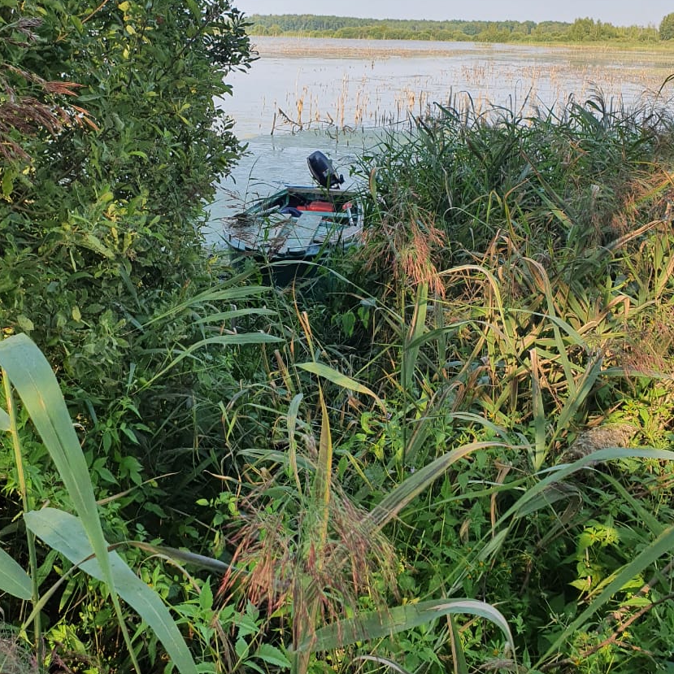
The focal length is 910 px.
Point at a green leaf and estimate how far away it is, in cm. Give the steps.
Position in the image: (54, 432)
Opposite edges: (15, 337), (112, 587)
Apparent size = √((112 - 15)² + (587 - 337)²) = 268 px
Actual size ≈ 27.1 cm
Distance from the camera = focal length × actual size / apparent size = 910 × 27.1 / 268 = 92.0 cm
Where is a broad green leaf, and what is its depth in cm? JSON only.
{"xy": [128, 590], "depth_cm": 97.6}
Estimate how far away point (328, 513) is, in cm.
102.0
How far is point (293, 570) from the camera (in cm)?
99.2
